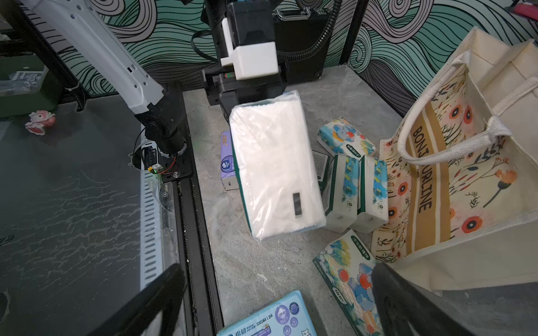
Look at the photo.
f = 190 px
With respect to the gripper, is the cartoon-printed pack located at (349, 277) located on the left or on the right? right
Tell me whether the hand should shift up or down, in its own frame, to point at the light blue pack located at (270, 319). down
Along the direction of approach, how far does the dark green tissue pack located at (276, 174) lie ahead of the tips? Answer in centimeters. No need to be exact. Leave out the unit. 5
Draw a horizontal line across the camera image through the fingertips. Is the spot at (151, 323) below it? Yep.
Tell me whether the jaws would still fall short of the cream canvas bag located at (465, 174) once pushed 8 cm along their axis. Yep.
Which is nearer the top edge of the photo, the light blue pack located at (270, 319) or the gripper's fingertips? The gripper's fingertips.
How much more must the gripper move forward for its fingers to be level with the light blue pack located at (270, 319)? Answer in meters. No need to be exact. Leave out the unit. 0.10
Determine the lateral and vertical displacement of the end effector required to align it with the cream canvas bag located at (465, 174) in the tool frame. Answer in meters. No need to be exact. 0.28 right; 0.05 down
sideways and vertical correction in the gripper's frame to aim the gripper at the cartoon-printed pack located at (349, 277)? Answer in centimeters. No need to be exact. 13 right; 22 down
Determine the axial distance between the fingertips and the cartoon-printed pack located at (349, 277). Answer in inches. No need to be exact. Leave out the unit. 6
